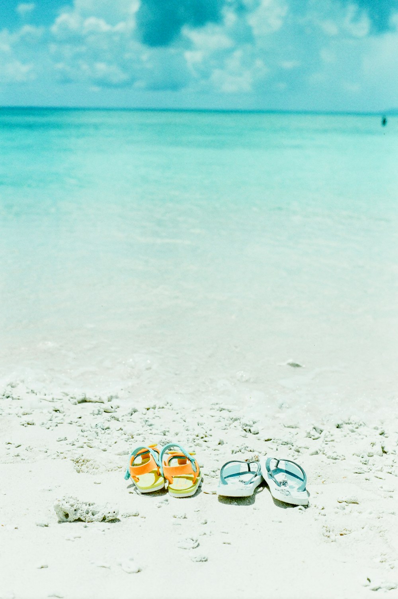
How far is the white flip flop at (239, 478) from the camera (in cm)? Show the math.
Edge pixels: (219, 478), (262, 478)
Actual span ≈ 30.8 cm
Span in the image = 262 − 219 = 43 px
Focal length ≈ 490 px
Distance from the camera = focal length × actual span ÷ span in the image = 490 × 30.8 ÷ 43 = 351.0 cm
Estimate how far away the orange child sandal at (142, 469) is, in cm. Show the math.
Edge pixels: (144, 446), (144, 493)
Actual span ≈ 33.6 cm
Span in the image = 493 − 446 = 47 px
Distance from the camera = focal length × actual span ÷ span in the image = 490 × 33.6 ÷ 47 = 350.3 cm
